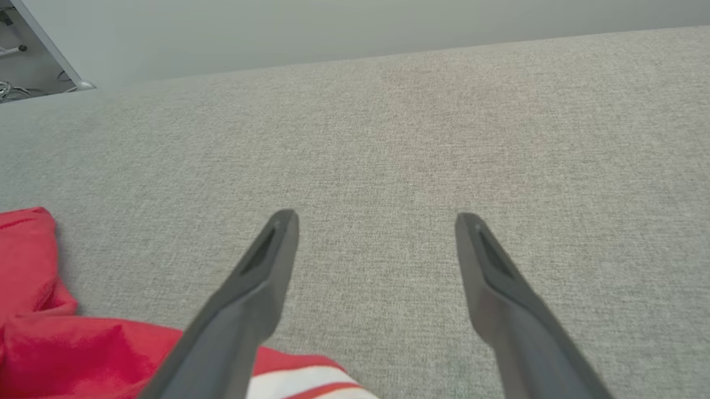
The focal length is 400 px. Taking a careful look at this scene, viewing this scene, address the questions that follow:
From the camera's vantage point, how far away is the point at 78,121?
0.376 metres

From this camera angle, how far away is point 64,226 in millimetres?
262

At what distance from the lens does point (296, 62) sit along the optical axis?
0.625 meters

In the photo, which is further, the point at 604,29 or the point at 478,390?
the point at 604,29

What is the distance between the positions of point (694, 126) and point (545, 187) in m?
0.101

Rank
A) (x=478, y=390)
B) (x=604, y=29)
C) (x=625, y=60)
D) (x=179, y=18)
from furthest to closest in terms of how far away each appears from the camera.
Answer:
(x=179, y=18) → (x=604, y=29) → (x=625, y=60) → (x=478, y=390)

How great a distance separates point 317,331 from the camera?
6.94 inches

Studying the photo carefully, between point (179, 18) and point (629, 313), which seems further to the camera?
point (179, 18)

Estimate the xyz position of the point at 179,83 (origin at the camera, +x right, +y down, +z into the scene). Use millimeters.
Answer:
(-184, -122, 411)

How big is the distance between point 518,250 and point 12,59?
2.509 metres

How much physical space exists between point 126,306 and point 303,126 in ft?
0.516

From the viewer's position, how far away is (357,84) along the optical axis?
326 mm

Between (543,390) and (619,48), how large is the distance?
0.327m

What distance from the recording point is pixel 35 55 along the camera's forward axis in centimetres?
180.2

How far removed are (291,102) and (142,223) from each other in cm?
14.3

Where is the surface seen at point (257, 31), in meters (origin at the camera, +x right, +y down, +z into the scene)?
(-0.150, -0.259, 0.601)

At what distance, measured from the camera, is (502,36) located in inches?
20.10

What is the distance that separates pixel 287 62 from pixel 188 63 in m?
0.192

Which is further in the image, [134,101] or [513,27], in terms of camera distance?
[513,27]

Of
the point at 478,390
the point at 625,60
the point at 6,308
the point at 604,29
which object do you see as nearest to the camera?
the point at 478,390

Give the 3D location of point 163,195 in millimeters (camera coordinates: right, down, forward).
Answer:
(-126, -2, 262)

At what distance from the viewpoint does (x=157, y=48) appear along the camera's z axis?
2.215 ft

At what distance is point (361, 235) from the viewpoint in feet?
0.677
